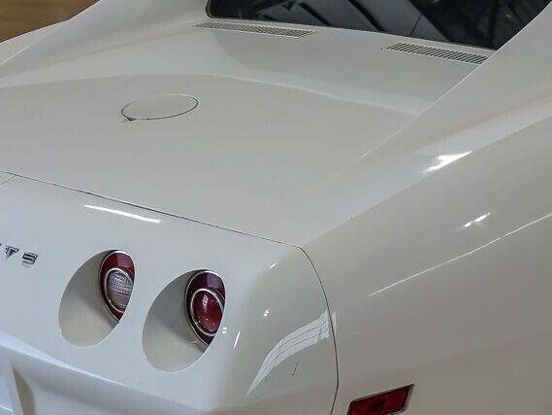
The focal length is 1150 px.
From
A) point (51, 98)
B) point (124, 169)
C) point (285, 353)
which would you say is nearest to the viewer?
point (285, 353)

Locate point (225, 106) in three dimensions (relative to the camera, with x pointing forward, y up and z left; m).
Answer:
(2.23, 0.20, 0.10)

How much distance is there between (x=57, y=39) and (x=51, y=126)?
0.56 m

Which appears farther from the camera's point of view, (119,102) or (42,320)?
(119,102)

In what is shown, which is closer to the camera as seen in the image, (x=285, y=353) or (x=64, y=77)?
(x=285, y=353)

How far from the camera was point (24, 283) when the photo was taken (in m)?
1.84

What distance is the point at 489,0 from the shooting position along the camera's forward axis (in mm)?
2552

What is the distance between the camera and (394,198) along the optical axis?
1.79 metres

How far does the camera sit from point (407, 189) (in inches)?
71.1

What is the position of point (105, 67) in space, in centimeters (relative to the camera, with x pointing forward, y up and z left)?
(258, 32, 39)

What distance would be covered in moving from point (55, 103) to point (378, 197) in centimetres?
86

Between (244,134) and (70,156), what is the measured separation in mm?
317

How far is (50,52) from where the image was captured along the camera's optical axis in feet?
8.82

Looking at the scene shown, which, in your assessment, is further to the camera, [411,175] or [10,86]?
[10,86]

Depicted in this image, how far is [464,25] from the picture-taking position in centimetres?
256

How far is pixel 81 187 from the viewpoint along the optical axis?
6.34 feet

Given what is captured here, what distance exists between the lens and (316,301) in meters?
1.66

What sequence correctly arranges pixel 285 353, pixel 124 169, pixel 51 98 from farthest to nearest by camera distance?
pixel 51 98, pixel 124 169, pixel 285 353

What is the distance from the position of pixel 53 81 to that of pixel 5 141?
15.3 inches

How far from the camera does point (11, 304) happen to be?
6.04ft

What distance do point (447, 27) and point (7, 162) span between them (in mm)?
1058

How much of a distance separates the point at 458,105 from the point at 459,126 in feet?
0.18

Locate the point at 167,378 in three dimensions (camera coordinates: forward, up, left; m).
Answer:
(1.66, -0.25, 0.16)
